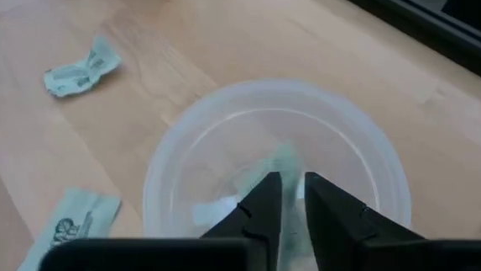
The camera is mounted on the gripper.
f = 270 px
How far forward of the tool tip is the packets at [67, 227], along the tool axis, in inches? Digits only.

1

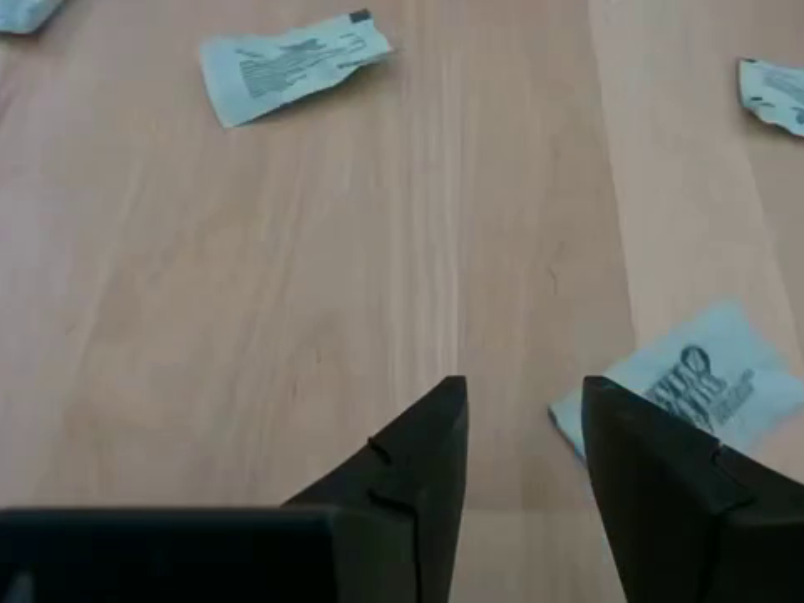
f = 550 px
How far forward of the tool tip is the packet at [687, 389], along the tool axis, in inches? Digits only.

1

